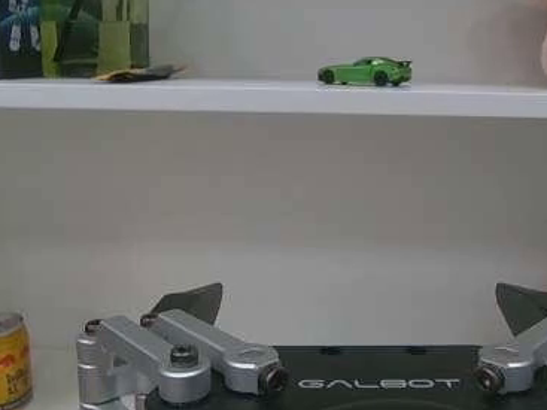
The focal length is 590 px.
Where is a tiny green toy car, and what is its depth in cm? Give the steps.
Position in the image: (368, 70)
Endpoints: (319, 71), (412, 71)
Size in the image = 412 - 319 = 93 px
Actual size ~ 8.0 cm
Distance from the camera = focal length * actual size / size in the image = 590 * 8.0 / 93 = 50.8 cm
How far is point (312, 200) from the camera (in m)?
0.705
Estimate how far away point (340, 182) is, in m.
0.701
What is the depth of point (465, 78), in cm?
67.7
